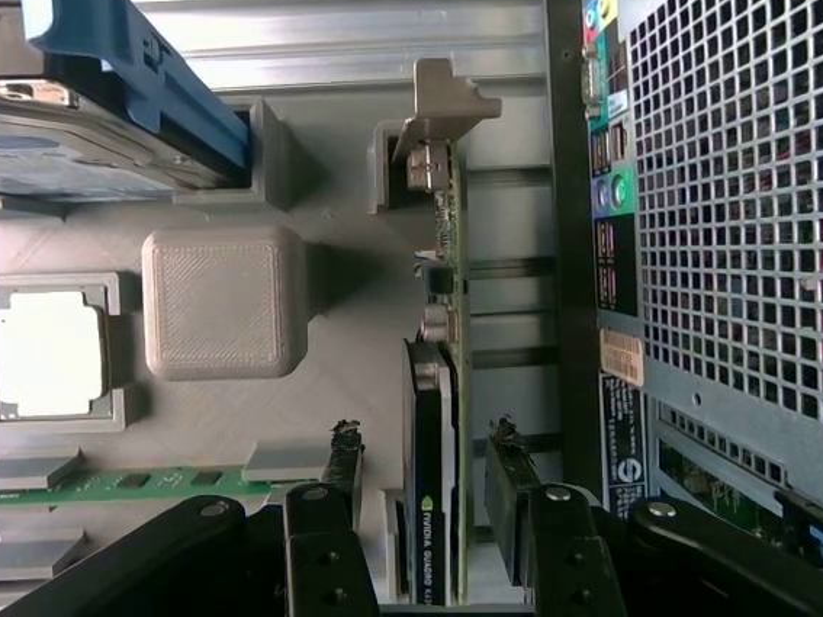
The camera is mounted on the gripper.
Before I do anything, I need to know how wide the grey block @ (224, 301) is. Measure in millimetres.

31 mm

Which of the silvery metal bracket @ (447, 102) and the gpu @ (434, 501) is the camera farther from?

the gpu

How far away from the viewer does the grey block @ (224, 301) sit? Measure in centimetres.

10.5 cm

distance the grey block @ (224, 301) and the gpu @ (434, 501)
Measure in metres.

0.103 m

